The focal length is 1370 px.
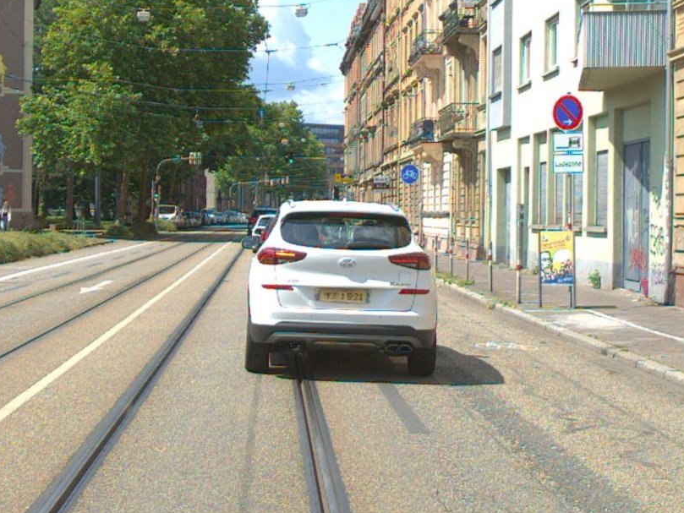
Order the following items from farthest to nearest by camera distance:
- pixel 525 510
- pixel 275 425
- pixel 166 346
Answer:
pixel 166 346
pixel 275 425
pixel 525 510

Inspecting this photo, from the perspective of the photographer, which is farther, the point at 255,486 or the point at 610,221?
the point at 610,221

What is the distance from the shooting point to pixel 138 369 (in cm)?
1328

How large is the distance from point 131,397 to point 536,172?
86.2ft

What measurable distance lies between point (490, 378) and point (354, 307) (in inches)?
70.5

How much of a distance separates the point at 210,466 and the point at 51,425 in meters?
1.81

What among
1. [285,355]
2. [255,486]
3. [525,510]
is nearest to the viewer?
[525,510]

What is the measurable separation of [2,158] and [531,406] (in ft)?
224

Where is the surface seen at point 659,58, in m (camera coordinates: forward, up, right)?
(23.88, 3.30, 5.54)

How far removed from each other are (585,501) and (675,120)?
17.2 m

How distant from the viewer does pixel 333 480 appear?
804 centimetres

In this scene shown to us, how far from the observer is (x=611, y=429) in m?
10.1

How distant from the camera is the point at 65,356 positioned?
13995 millimetres

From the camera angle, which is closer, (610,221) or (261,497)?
(261,497)

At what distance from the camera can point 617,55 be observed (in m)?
24.0

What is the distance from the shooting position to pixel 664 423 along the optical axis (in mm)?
10555

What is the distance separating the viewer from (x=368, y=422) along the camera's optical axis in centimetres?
1007

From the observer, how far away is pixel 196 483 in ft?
25.2

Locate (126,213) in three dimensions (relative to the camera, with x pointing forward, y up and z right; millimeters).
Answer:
(76770, 2299, -12183)

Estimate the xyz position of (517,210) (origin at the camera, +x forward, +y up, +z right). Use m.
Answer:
(38.84, 1.25, 5.00)

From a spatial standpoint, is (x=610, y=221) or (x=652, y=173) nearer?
(x=652, y=173)

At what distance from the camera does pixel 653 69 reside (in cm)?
2472

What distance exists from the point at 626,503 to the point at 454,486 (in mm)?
937
